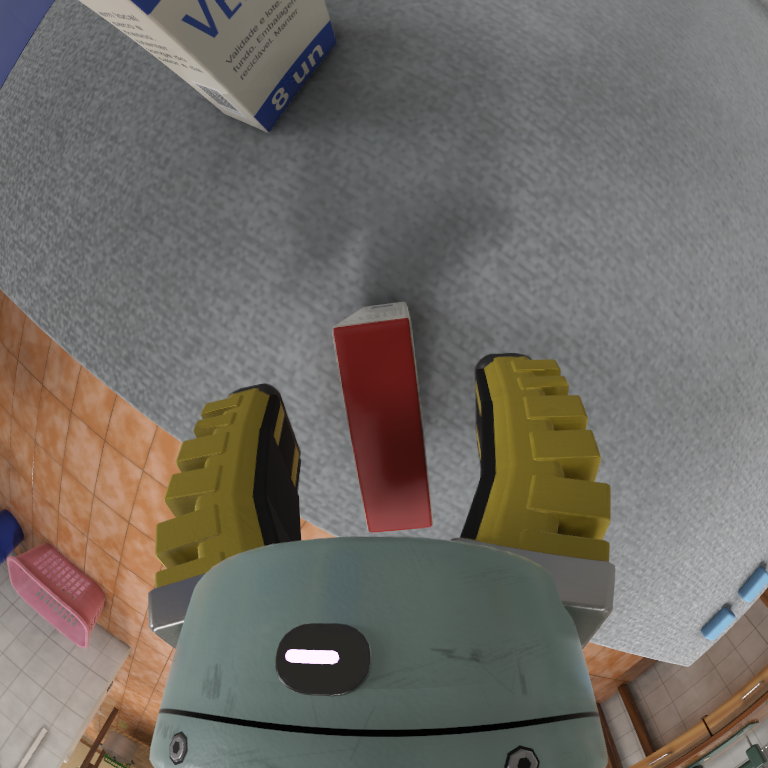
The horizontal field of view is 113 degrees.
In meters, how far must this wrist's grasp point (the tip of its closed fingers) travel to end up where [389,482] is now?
0.022

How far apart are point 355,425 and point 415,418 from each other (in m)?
0.019

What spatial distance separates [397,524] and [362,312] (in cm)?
8.5

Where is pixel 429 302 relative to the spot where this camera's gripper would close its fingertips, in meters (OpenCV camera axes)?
(0.025, -0.056, 0.082)

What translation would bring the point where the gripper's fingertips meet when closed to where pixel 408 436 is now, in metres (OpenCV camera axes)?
(0.009, 0.003, 0.006)

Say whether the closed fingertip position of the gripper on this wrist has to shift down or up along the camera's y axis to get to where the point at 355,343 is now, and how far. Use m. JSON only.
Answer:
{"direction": "up", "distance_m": 0.026}

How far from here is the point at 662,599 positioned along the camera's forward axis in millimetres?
254

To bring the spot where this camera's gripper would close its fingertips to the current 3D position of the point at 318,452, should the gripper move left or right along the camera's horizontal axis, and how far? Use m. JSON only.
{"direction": "left", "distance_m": 0.038}

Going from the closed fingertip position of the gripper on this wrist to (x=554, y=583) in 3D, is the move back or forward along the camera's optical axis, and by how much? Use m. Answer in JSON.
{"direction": "back", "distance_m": 0.070}

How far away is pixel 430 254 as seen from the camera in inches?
7.61

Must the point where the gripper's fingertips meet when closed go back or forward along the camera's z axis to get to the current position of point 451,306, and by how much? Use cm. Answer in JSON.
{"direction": "forward", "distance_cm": 8.2}

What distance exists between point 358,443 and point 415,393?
0.025 m

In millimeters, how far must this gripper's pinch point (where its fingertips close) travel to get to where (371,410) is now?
7

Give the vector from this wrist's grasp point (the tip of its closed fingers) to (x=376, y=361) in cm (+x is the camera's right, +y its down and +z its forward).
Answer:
(-0.1, -2.0, 0.0)

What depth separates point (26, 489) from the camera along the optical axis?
4.376ft

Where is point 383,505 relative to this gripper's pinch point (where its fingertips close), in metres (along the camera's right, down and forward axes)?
(0.001, 0.029, 0.013)

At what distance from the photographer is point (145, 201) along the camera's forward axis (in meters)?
0.189

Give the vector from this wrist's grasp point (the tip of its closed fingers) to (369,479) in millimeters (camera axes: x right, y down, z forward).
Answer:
(-4, 18, 10)

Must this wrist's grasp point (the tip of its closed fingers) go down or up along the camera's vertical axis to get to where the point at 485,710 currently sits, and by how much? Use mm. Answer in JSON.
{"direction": "down", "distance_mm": 17}

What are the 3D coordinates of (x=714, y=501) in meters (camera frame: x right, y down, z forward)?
(0.269, 0.096, 0.226)
